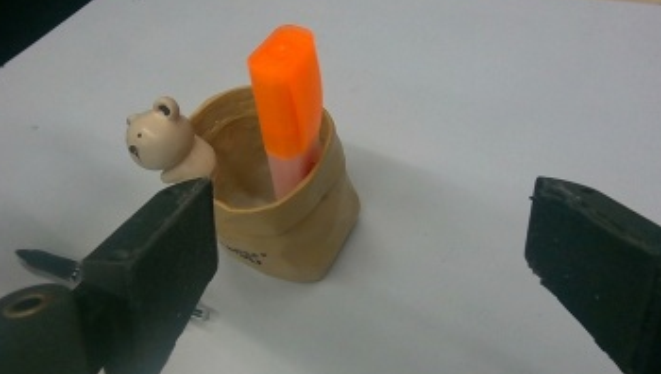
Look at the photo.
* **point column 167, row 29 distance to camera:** 40cm.
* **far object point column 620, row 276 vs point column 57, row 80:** Point column 57, row 80.
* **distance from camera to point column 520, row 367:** 17cm.
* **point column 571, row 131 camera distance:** 23cm.
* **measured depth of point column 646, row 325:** 7cm.
